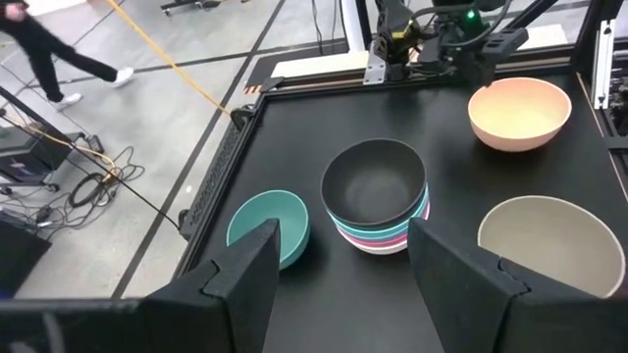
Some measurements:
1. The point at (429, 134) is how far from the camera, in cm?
64.8cm
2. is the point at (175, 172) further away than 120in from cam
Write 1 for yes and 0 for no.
0
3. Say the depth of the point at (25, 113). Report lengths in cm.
229.9cm
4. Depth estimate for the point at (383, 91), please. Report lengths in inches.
30.4in
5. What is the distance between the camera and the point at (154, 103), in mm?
2851mm
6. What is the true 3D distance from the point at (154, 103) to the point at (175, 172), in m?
1.057m
